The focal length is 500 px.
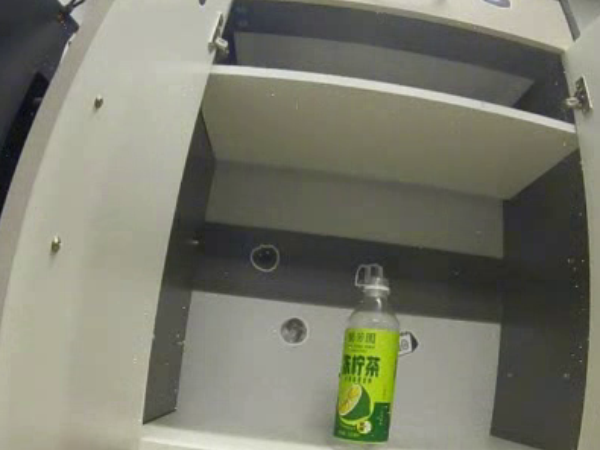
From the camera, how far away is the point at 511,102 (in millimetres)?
744

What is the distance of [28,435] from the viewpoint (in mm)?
175

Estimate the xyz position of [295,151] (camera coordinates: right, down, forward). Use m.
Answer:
(-0.007, -0.125, 0.716)

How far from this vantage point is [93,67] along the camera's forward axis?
0.234 m

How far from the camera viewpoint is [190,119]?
1.574ft

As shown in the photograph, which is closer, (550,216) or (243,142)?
(550,216)

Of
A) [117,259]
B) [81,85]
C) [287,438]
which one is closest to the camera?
[81,85]

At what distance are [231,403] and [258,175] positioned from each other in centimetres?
39.6

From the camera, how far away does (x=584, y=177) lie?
53.2cm

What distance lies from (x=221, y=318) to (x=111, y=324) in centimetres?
39.9

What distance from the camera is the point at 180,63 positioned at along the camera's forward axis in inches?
16.14

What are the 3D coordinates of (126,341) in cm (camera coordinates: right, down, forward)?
(-12.9, 9.4, 33.2)

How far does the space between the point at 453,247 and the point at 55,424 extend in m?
0.654

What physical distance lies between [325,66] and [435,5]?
0.209 meters

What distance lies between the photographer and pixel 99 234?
0.273 meters

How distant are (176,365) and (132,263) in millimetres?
349

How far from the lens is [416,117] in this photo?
0.587 meters

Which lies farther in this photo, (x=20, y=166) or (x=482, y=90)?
(x=482, y=90)

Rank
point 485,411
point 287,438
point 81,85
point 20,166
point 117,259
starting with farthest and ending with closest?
point 485,411
point 287,438
point 117,259
point 81,85
point 20,166

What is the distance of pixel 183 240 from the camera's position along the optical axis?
0.595 meters

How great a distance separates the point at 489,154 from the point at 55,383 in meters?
0.613

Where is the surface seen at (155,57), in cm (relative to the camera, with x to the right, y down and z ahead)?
(-10.7, -14.8, 33.9)

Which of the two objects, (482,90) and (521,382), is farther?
(482,90)
